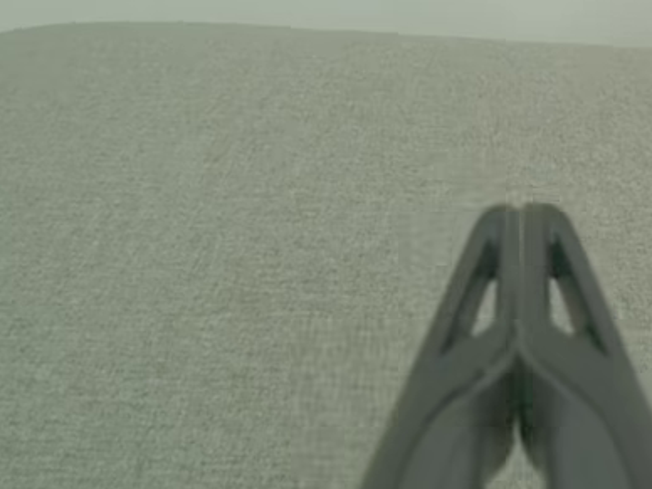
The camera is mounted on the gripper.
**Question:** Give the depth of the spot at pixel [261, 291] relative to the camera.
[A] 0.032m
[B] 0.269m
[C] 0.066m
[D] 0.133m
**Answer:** B

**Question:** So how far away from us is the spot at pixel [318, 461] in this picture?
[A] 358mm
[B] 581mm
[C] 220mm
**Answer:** C

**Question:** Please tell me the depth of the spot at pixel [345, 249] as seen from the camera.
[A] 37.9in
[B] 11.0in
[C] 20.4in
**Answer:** B

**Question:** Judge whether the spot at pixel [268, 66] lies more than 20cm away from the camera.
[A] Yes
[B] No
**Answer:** A

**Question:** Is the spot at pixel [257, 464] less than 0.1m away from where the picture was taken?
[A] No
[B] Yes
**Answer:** A

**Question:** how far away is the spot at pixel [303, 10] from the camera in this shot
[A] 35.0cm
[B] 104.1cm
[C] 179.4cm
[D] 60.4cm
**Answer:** D

